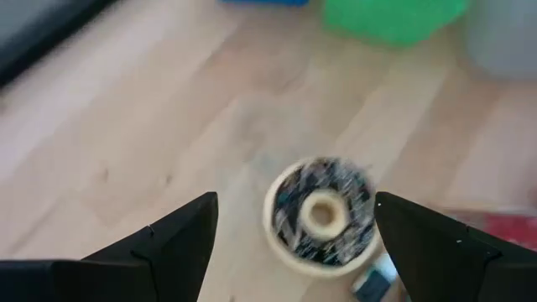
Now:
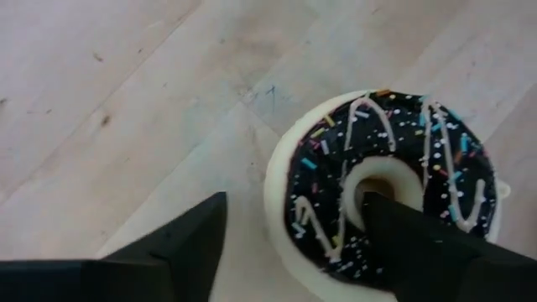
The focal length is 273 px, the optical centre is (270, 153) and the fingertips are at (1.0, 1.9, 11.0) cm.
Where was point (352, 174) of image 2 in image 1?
[306, 201]
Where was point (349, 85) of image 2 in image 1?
[304, 153]
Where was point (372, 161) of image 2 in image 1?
[317, 192]
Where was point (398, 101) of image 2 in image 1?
[326, 163]
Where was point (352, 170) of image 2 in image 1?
[306, 199]
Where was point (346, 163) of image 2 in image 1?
[302, 195]
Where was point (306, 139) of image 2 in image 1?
[282, 186]
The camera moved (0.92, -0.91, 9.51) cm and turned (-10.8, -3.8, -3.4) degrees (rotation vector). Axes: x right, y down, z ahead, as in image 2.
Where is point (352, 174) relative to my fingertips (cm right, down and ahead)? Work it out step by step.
In image 1: (306, 201)
Lens distortion: small
With the camera's turn undone = (306, 201) rotated by (10.8, 3.8, 3.4) degrees = (323, 152)
Shift in x = 323 - 352 = -29 px
Pixels from centre = 323 - 270 = 53 px
Depth = (focal length × move right - pixels from centre × move ahead) / shift = (273 × 0.92 - 53 × 9.51) / (-29) = (251.16 - 504.03) / (-29) = -252.87 / (-29) = 8.7 cm
Right of the camera = (x - centre x) × depth / focal length = (352 - 270) × 8.7 / 273 = 2.6 cm
Down from the camera = (y - centre y) × depth / focal length = (174 - 153) × 8.7 / 273 = 0.7 cm
From the fingertips = (right, down, depth) - fingertips = (2.6, 0.7, 8.7) - (1.0, 1.9, 11.0) = (1.6, -1.2, -2.3) cm
Between the fingers? no
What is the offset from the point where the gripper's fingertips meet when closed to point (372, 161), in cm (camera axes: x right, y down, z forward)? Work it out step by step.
In image 1: (317, 192)
Lens distortion: small
With the camera's turn undone = (317, 192) rotated by (10.8, 3.8, 3.4) degrees = (334, 144)
Shift in x = 334 - 372 = -38 px
Pixels from centre = 334 - 270 = 64 px
Depth = (focal length × move right - pixels from centre × move ahead) / shift = (273 × 0.92 - 64 × 9.51) / (-38) = (251.16 - 608.64) / (-38) = -357.48 / (-38) = 9.4 cm
Right of the camera = (x - centre x) × depth / focal length = (372 - 270) × 9.4 / 273 = 3.5 cm
Down from the camera = (y - centre y) × depth / focal length = (161 - 153) × 9.4 / 273 = 0.3 cm
From the fingertips = (right, down, depth) - fingertips = (3.5, 0.3, 9.4) - (1.0, 1.9, 11.0) = (2.5, -1.6, -1.6) cm
Between the fingers? no
